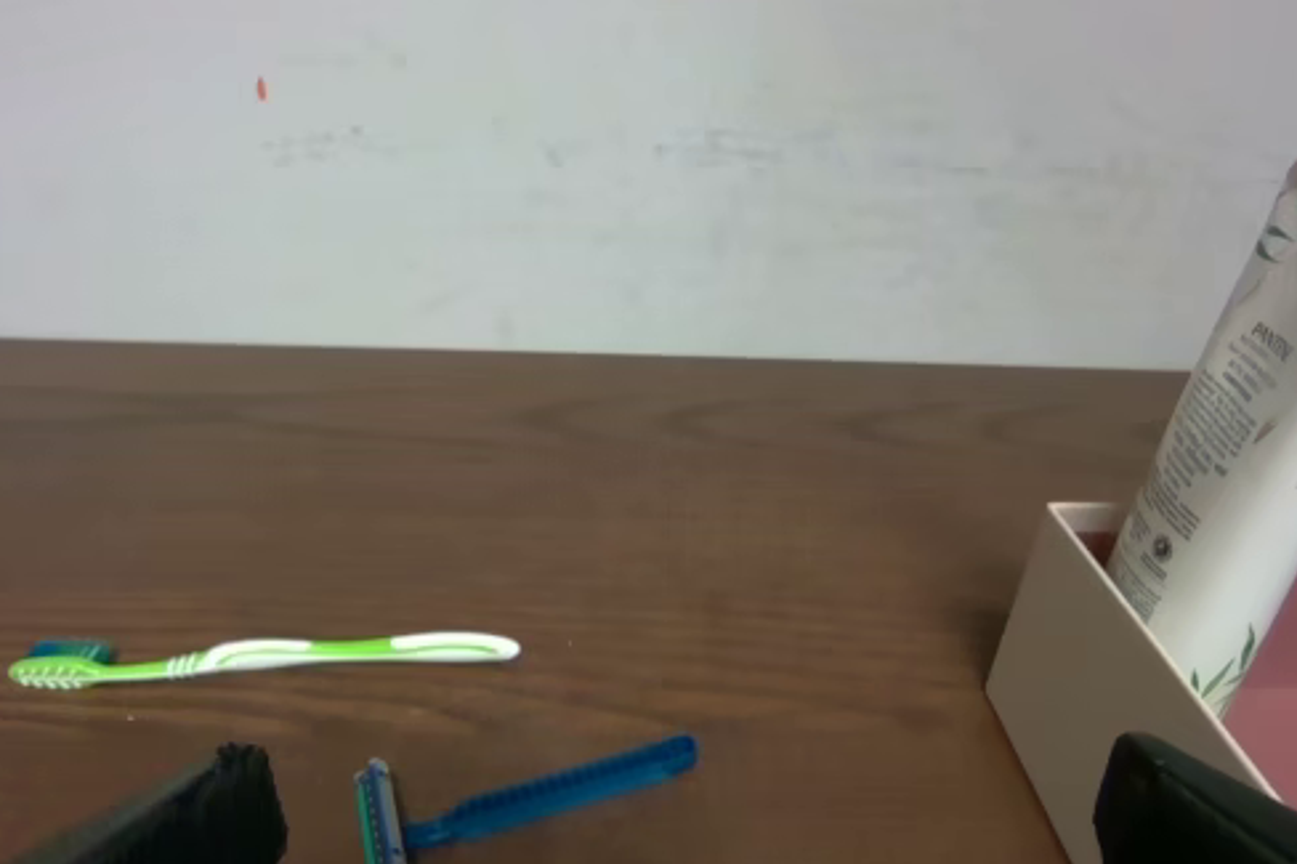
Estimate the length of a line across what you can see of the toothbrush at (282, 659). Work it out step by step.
Actual span ≈ 19.3 cm
Edges: (11, 665), (516, 654)
Apparent span = √((516 − 11)² + (665 − 654)²) = 505 px
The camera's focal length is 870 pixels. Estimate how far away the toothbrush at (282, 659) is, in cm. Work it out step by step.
Distance = focal length × actual span / apparent span = 870 × 19.3 / 505 = 33.2 cm
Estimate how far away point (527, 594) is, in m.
0.389
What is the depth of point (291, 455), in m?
0.479
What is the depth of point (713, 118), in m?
0.544
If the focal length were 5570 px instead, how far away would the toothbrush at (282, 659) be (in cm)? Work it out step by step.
Distance = focal length × actual span / apparent span = 5570 × 19.3 / 505 = 212.9 cm
